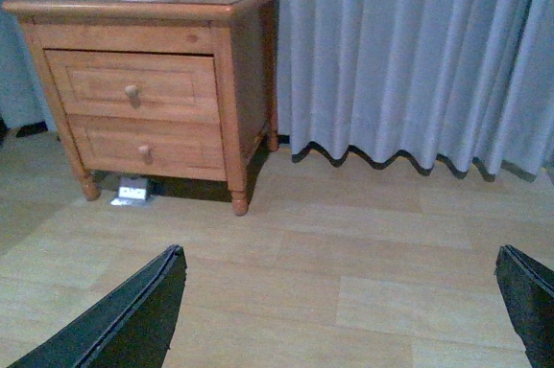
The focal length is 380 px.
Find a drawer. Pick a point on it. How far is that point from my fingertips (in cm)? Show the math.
Where the fingertips would meet: at (337, 259), depth ≈ 10.0 cm
Drawer: at (135, 85), depth ≈ 80.4 cm
Forward = object depth − fingertip depth = 80.4 − 10.0 = 70.4 cm
Right of the fingertips ≈ -37.1 cm
Down from the fingertips ≈ -21.0 cm
Total distance = √(forward² + right² + down²) = √(70.4² + (-37.1)² + (-21.0)²) = 82.3 cm
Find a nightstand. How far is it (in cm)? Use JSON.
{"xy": [158, 79], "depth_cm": 78.9}
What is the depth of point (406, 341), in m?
0.68
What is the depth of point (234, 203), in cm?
94.4
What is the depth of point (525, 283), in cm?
8.8
